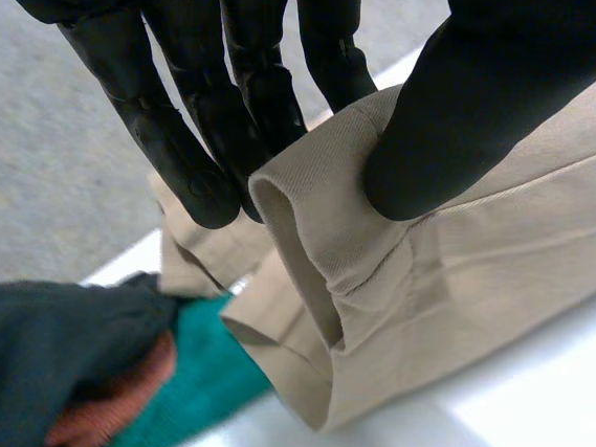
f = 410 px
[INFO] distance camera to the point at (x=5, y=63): 20 in.
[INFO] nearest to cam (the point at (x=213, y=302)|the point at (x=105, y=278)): The point at (x=213, y=302).
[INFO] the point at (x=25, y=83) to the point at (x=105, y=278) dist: 10 in.
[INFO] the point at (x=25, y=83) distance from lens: 20 in.
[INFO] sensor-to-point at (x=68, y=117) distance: 21 in.
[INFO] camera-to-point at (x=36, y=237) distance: 22 in.
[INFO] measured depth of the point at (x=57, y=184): 22 in.
